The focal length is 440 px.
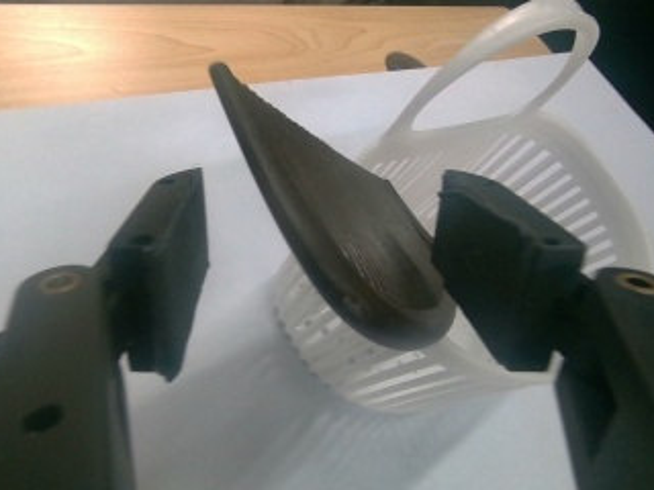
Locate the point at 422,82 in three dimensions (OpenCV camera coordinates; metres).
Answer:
(0.073, -0.126, 0.349)

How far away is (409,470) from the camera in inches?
7.74

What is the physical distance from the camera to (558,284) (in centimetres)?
8.1

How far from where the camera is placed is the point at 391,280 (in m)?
0.079

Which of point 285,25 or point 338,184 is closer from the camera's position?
point 338,184

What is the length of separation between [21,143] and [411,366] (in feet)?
0.633

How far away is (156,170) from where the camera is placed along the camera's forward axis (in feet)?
0.702

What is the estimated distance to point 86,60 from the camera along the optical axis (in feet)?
0.822

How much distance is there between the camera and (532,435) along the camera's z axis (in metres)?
0.233

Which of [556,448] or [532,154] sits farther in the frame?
[556,448]

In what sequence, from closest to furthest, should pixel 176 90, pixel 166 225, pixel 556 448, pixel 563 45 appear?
pixel 166 225 < pixel 556 448 < pixel 176 90 < pixel 563 45

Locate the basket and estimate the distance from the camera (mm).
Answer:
[536, 154], 212 mm

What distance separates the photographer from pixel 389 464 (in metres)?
0.194

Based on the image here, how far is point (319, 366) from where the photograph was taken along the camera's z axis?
0.184m

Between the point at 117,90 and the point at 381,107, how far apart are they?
17.2 centimetres

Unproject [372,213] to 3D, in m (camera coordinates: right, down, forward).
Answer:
(0.010, -0.007, 0.101)

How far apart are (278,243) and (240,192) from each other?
0.112 feet

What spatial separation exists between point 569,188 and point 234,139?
0.169 meters
